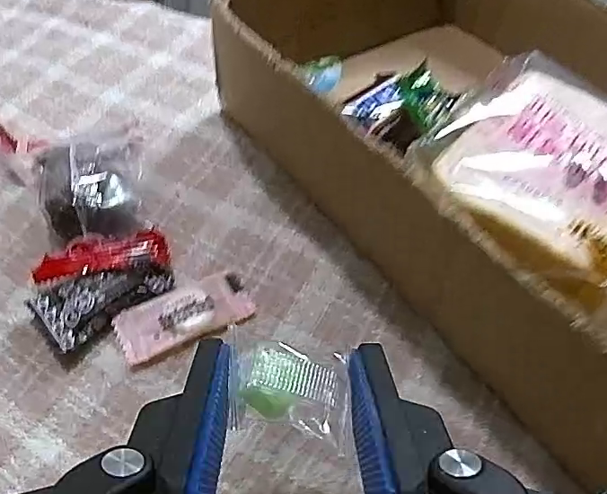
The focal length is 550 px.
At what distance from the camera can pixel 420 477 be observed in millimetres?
79

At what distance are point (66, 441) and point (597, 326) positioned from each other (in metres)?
0.180

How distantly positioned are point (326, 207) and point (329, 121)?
5.0cm

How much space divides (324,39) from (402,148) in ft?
0.276

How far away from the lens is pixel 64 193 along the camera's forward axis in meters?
0.195

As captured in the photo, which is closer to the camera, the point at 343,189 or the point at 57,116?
the point at 343,189

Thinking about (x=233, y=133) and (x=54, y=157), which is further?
(x=233, y=133)

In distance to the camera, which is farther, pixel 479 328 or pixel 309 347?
pixel 309 347

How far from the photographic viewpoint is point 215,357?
113 millimetres

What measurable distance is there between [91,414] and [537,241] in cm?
15.8

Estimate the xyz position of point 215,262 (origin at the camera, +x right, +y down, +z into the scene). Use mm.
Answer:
(-34, 6, 209)

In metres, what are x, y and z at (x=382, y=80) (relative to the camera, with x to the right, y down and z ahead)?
(0.036, -0.074, 0.238)

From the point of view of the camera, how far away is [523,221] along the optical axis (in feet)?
0.565

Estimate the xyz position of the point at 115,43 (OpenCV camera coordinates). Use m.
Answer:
(-0.111, -0.119, 0.298)

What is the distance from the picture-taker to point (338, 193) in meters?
0.200

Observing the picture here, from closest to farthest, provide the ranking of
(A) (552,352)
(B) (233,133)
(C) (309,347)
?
(A) (552,352) < (C) (309,347) < (B) (233,133)

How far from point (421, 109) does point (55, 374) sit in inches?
7.00

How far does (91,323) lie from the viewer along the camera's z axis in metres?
0.183

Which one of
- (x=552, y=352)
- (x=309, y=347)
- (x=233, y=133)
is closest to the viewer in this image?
(x=552, y=352)

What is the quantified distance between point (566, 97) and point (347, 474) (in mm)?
173

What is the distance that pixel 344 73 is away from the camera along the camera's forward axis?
277mm

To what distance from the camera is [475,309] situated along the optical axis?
0.159 m

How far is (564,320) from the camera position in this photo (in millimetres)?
125
